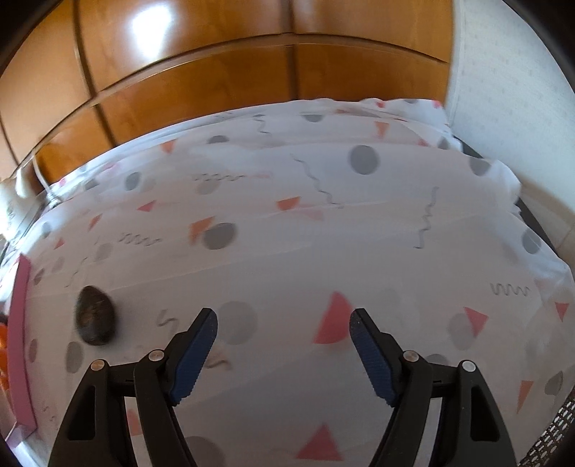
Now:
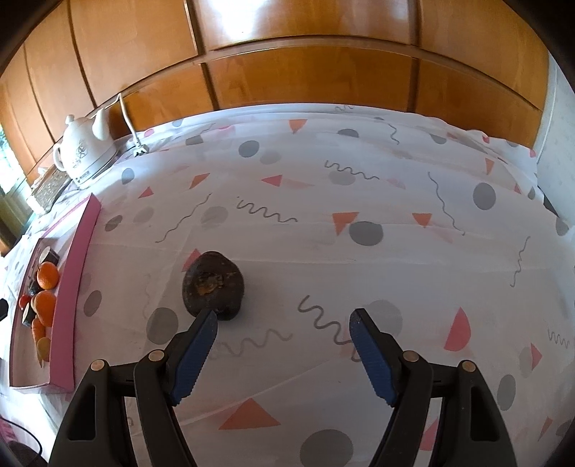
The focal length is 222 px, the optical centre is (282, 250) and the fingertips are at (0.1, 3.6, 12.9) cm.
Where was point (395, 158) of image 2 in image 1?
[259, 150]
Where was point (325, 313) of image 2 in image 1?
[179, 324]
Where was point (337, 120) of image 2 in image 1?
[208, 130]
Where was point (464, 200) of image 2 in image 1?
[341, 170]
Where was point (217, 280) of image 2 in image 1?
[91, 309]
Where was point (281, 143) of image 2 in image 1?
[158, 168]
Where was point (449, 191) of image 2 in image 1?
[322, 166]
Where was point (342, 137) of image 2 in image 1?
[211, 146]
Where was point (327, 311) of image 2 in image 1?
[181, 321]
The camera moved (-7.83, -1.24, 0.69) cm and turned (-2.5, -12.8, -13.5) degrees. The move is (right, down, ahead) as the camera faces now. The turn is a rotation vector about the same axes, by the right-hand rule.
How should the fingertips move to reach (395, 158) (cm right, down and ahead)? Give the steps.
In image 1: (259, 150)
Lens distortion: too large to triangulate
Depth ≈ 21.7 cm
Right of the camera ≈ 13.2 cm
Down from the camera ≈ -10.7 cm
From the fingertips = (right, down, depth) − fingertips = (13.2, -10.7, 21.7) − (0.1, 3.6, 12.9) = (13.1, -14.3, 8.8) cm
Between the fingers? no
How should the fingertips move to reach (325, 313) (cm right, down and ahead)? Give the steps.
In image 1: (179, 324)
Lens distortion: too large to triangulate
Depth ≈ 14.5 cm
Right of the camera ≈ 2.9 cm
Down from the camera ≈ 4.3 cm
From the fingertips = (right, down, depth) − fingertips = (2.9, 4.3, 14.5) − (0.1, 3.6, 12.9) = (2.8, 0.7, 1.6) cm
Between the fingers? maybe
